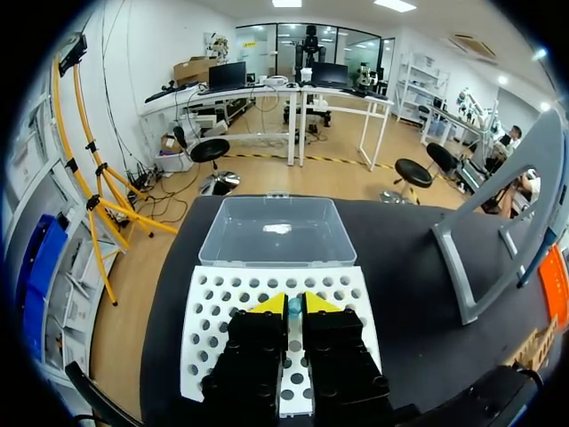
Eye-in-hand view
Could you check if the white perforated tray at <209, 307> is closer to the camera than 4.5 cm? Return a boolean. false
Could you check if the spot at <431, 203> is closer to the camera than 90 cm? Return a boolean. false
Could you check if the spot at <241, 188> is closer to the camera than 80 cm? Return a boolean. false
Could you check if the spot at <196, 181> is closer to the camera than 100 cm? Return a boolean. false
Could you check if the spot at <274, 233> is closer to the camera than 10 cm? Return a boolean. false
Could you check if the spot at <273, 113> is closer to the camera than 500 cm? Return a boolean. true
